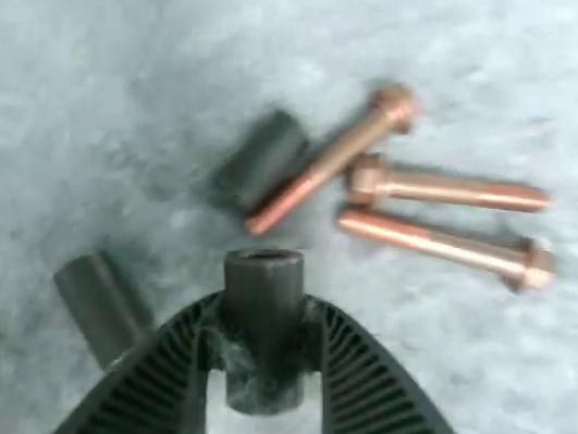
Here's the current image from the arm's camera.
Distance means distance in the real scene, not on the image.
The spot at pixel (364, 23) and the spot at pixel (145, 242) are 11.8cm apart.
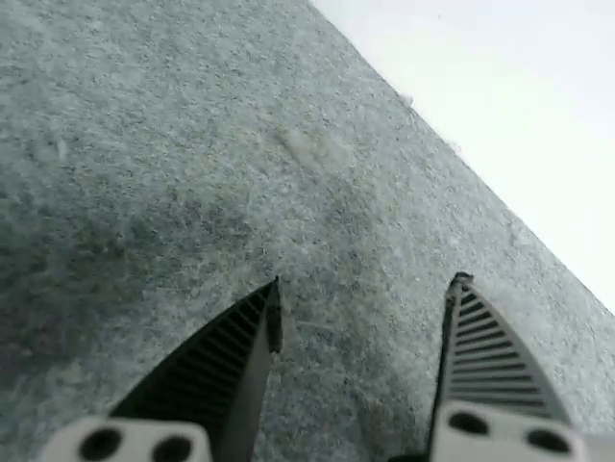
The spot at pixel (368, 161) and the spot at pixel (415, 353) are 14.4cm apart.
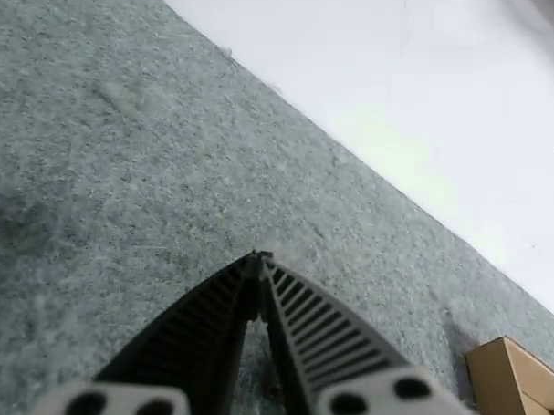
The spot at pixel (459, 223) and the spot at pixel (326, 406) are 53.0cm apart.
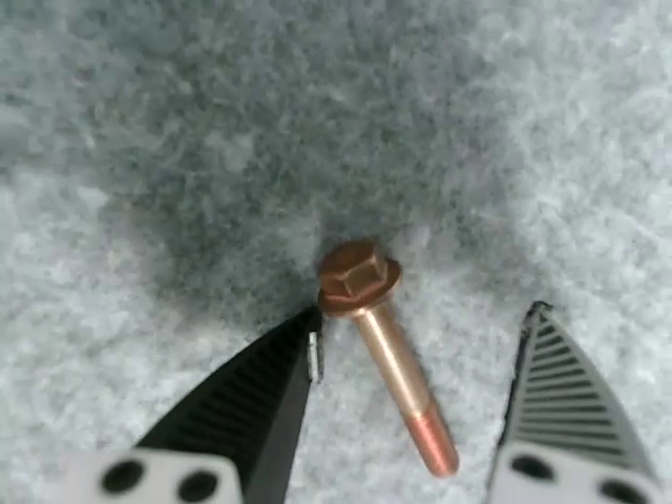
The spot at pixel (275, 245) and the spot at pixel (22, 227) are 5.2cm apart.
